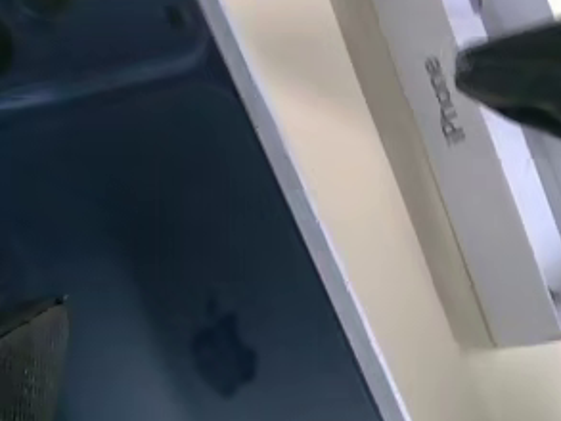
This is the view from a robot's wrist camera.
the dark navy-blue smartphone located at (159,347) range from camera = 13.9cm
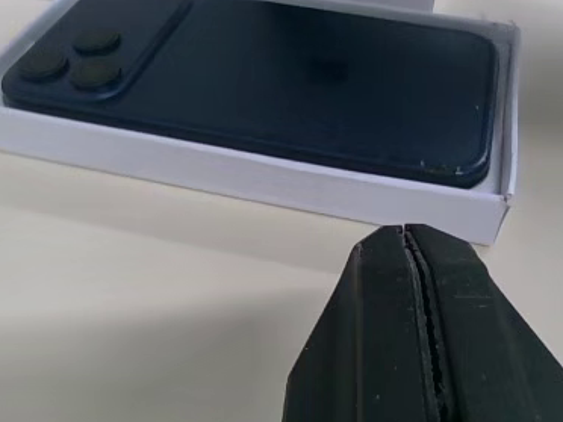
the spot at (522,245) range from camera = 17.0cm
